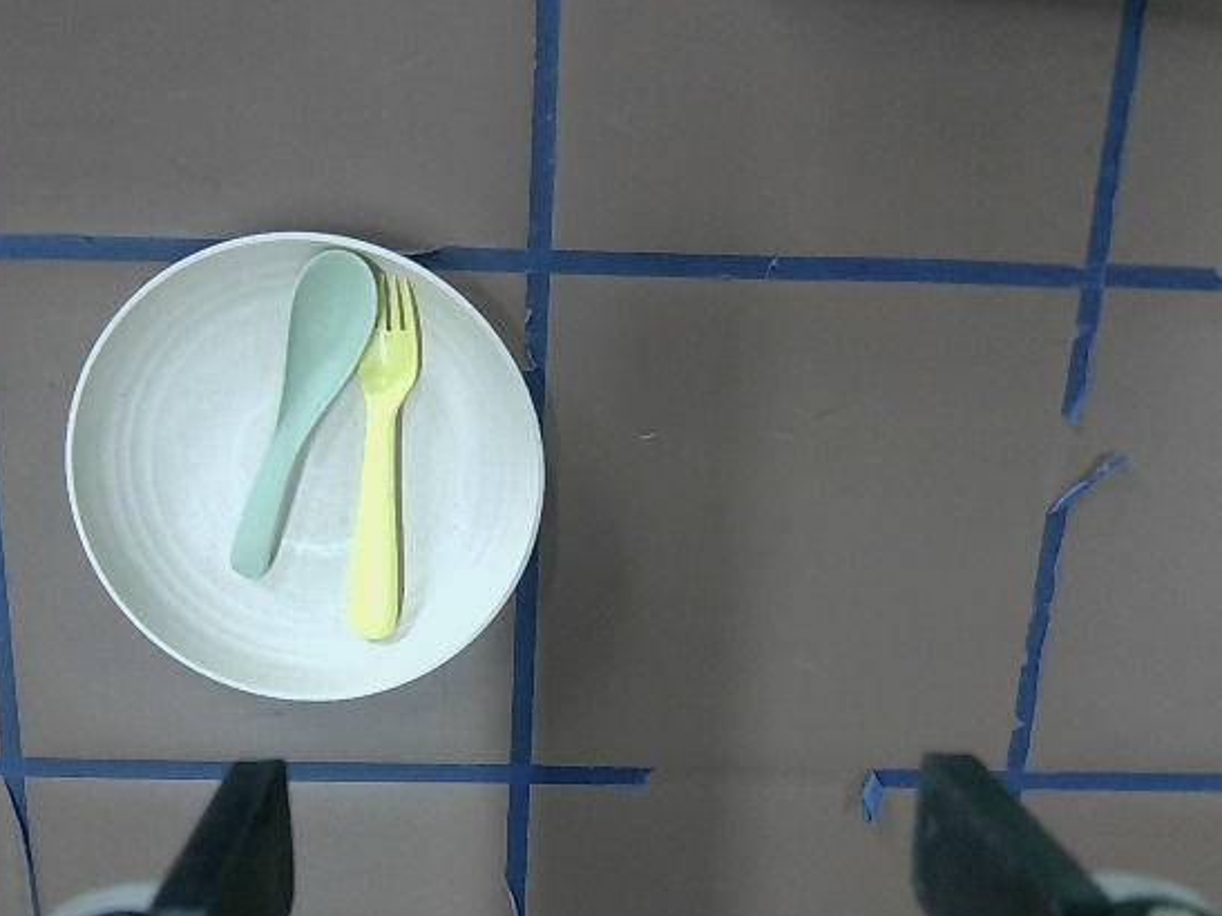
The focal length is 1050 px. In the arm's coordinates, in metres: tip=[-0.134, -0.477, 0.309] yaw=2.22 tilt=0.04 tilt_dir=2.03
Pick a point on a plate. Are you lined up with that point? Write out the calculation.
Plate: pixel (182, 378)
Spot straight below the gripper: (538, 477)
Gap right in the picture ≈ -0.152 m
Gap up in the picture ≈ 0.043 m
Picture right, in the arm's axes = (cos(yaw), sin(yaw)) = (cos(2.22), sin(2.22)) = (-0.605, 0.797)
Picture up, in the arm's axes = (-sin(yaw), cos(yaw)) = (-0.797, -0.605)
Move = gap right · picture right + gap up · picture up = -0.152 · (-0.605, 0.797) + 0.043 · (-0.797, -0.605) = (0.058, -0.147) m
Goal = tip + move = (-0.134, -0.477) + (0.058, -0.147) = (-0.076, -0.624) m
Length of the move = √(0.058² + (-0.147)²) = 0.158 m
Lined up (within 0.02 m)? 0.158 ≥ 0.02, so no
